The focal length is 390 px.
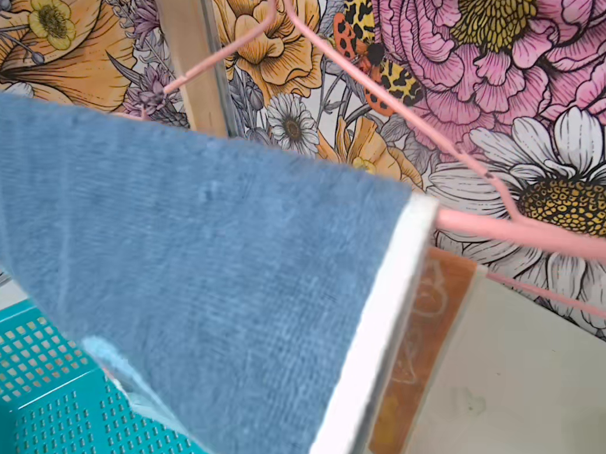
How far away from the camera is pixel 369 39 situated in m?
0.511

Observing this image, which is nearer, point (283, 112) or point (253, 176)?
point (253, 176)

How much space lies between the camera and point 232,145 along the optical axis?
0.117m

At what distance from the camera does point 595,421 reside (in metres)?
0.392

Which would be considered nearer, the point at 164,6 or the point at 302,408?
the point at 302,408

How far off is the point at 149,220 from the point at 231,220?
32 mm

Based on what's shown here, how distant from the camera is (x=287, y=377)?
0.263 ft

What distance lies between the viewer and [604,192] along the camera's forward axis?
0.398 m

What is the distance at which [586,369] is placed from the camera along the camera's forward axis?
0.432m

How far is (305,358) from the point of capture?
0.262 ft

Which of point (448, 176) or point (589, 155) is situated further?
point (448, 176)

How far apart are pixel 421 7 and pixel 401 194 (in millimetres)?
434

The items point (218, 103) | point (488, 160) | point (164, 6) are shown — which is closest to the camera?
point (164, 6)

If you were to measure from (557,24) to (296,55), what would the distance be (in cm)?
35.1

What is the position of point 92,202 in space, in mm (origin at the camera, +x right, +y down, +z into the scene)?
(-70, -7, 132)

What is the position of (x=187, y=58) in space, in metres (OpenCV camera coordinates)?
(-0.084, -0.113, 0.301)

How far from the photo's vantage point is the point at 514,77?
0.410 meters

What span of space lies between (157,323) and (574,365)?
500 mm

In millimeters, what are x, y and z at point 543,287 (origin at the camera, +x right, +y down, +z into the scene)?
(316, 75, 503)

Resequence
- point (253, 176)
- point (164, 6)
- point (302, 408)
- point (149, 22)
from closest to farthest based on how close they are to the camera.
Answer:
point (302, 408) → point (253, 176) → point (164, 6) → point (149, 22)

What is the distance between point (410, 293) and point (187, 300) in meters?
0.062

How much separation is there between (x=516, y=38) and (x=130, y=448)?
54.8cm

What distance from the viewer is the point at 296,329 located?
0.084 m
